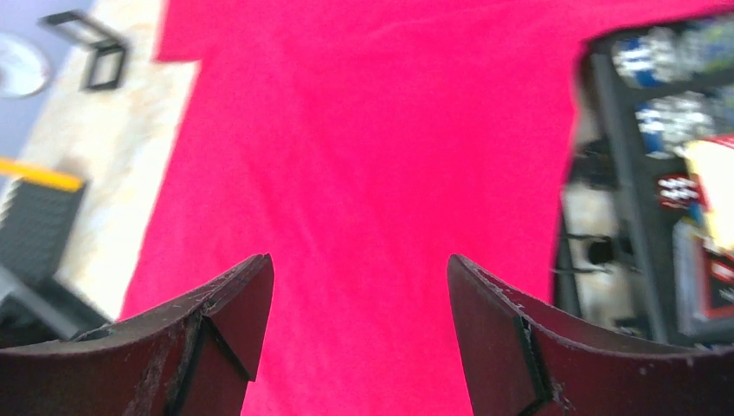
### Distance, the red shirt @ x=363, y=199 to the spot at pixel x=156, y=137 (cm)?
They're about 31.8 centimeters apart.

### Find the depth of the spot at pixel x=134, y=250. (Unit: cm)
That's 46.2 centimeters.

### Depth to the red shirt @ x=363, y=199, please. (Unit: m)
0.364 meters, roughly.

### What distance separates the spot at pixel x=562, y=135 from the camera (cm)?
Around 28.9 centimeters.

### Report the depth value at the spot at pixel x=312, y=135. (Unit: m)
Approximately 0.402 meters.

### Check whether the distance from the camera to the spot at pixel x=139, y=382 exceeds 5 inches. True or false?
False

